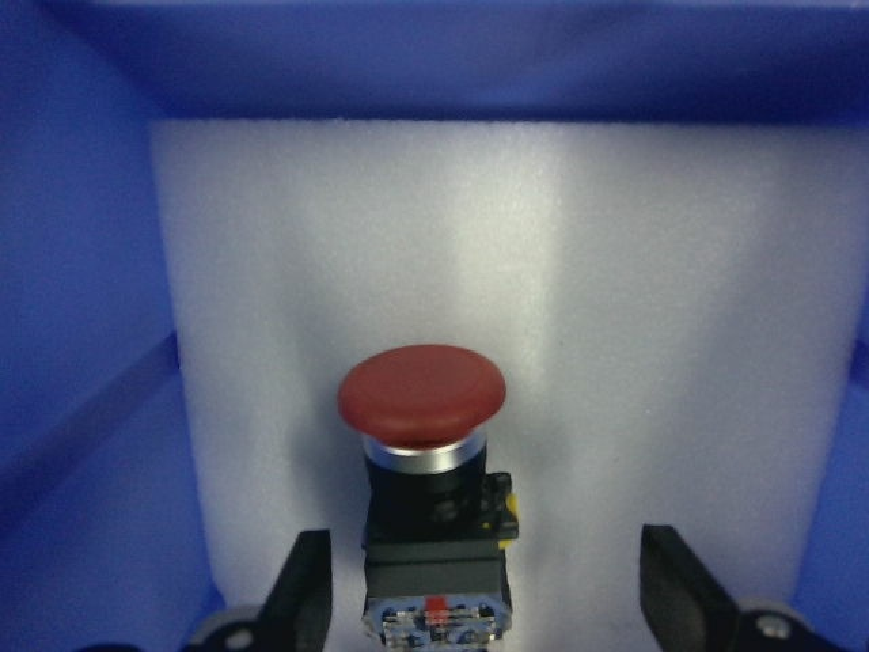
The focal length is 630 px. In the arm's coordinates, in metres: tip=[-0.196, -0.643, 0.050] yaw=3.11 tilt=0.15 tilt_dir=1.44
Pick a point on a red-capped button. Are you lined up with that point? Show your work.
Red-capped button: pixel (414, 397)
Where the gripper would land: (483, 553)
Offset right in the image: about -0.015 m
Offset up in the image: about 0.045 m
Image right, in the arm's axes = (cos(yaw), sin(yaw)) = (cos(3.11), sin(3.11)) = (-1.000, 0.032)
Image up, in the arm's axes = (-sin(yaw), cos(yaw)) = (-0.032, -1.000)
Move = offset right * image right + offset up * image up = -0.015 * (-1.000, 0.032) + 0.045 * (-0.032, -1.000) = (0.014, -0.045) m
Target = tip + move = (-0.196, -0.643) + (0.014, -0.045) = (-0.182, -0.688) m
Distance to move = sqrt(0.014^2 + (-0.045)^2) = 0.047 m
Lined up (within 0.02 m)? 0.047 >= 0.02, so no
